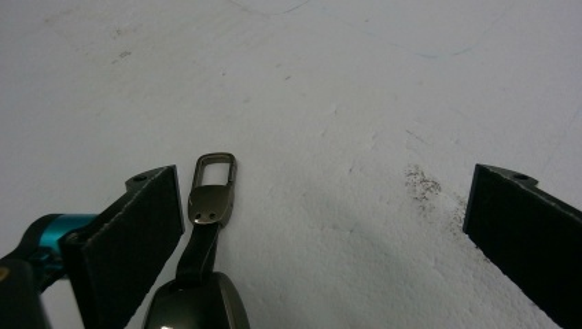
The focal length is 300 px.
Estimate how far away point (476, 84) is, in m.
0.188
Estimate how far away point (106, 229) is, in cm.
6.1
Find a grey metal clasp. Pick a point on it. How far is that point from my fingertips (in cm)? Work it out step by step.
Where the fingertips would meet: pixel (314, 181), depth: about 11.2 cm
Grey metal clasp: pixel (210, 199), depth: about 14.3 cm
Forward = object depth - fingertip depth = 14.3 - 11.2 = 3.1 cm
Right of the fingertips: about -4.7 cm
Down from the fingertips: about 1.0 cm
Total distance = sqrt(forward^2 + right^2 + down^2) = sqrt(3.1^2 + (-4.7)^2 + 1.0^2) = 5.7 cm
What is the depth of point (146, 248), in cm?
7.6
